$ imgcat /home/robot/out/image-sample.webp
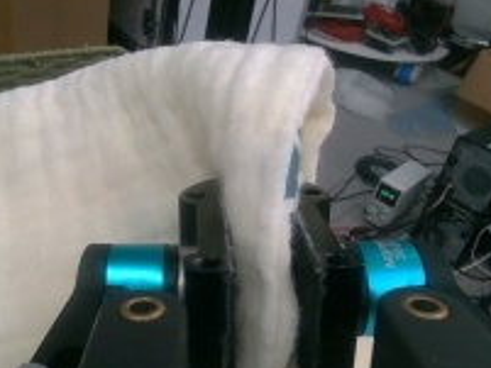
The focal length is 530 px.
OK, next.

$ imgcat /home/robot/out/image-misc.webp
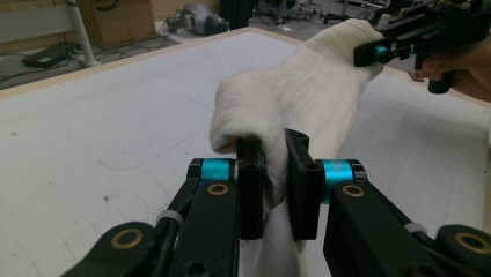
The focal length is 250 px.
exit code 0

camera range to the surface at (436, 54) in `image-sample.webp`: 9 feet.
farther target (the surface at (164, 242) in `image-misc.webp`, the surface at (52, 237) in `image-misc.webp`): The surface at (52, 237) in `image-misc.webp`.
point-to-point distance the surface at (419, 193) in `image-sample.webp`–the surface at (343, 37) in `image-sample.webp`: 4 feet.
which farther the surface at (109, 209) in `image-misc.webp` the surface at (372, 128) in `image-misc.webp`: The surface at (372, 128) in `image-misc.webp`.
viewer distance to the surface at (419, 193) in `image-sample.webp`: 5 feet.
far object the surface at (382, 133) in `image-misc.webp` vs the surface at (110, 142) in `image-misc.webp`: The surface at (382, 133) in `image-misc.webp`.
